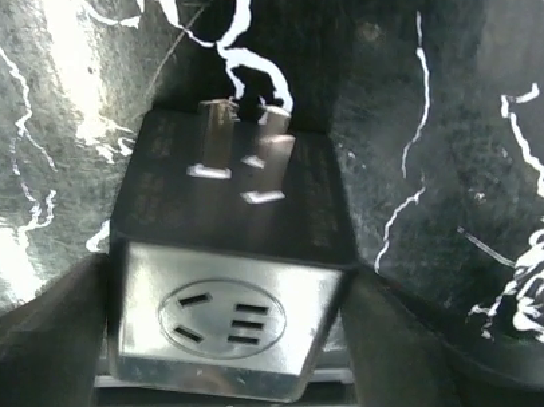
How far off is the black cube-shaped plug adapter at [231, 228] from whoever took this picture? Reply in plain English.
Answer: Maybe 12.3 centimetres.
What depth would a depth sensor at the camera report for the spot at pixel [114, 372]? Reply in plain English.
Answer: 14.3 centimetres or so.
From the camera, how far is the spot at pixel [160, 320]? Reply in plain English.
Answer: Approximately 13.0 centimetres.
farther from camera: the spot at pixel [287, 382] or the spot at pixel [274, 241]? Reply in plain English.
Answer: I think the spot at pixel [287, 382].
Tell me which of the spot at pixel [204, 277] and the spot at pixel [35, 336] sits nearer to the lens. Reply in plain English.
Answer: The spot at pixel [35, 336] is closer to the camera.
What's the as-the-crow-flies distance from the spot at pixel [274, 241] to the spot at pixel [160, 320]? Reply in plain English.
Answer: Somewhere around 3.6 centimetres.
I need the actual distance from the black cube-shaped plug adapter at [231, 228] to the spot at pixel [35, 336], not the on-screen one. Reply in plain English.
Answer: Just about 5.0 centimetres.
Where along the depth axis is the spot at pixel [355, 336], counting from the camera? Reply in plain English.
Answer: About 12.9 centimetres.
